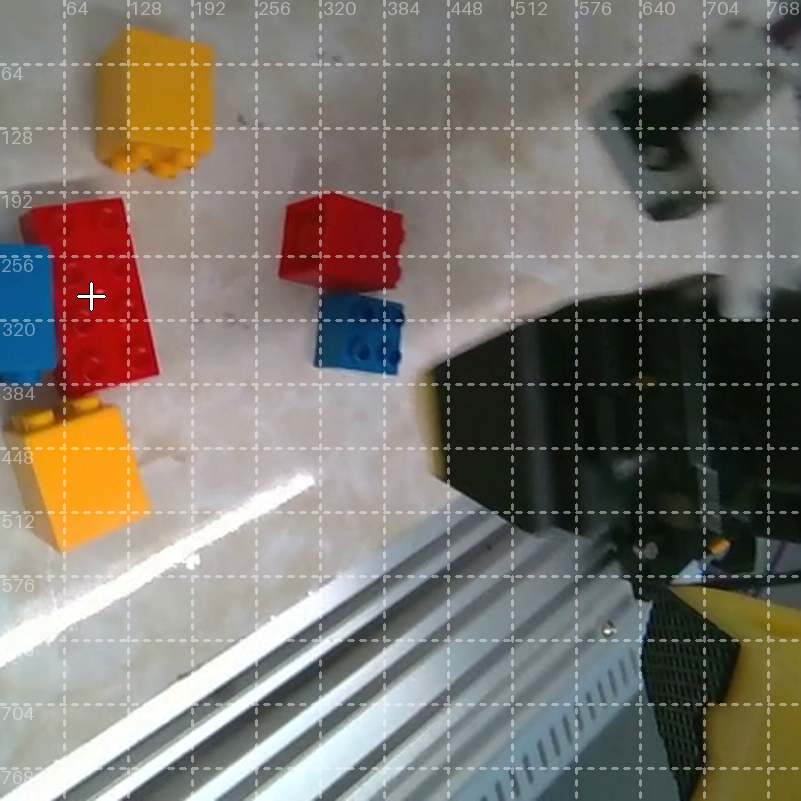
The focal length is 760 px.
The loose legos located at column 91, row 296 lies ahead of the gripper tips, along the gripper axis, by 6.5 inches.
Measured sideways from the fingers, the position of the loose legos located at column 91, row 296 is 3.0 inches to the left.
